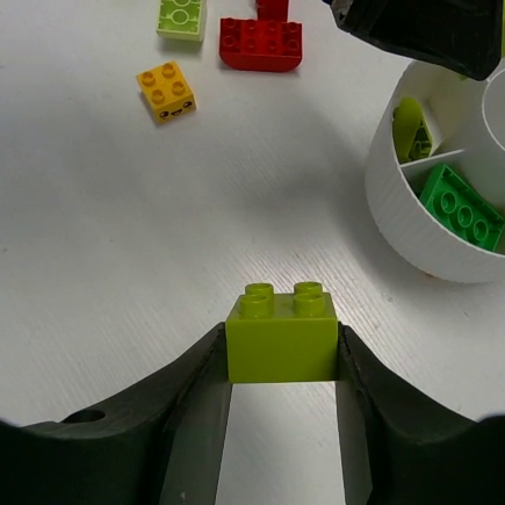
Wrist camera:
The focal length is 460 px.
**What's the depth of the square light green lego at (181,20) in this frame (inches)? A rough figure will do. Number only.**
14

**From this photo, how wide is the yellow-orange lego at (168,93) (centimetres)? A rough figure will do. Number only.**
3

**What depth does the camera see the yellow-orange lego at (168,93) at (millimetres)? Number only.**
330

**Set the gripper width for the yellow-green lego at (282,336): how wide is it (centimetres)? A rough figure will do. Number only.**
3

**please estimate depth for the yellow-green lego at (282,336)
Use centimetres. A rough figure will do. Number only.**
13

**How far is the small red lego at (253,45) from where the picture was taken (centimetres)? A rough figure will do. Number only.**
34

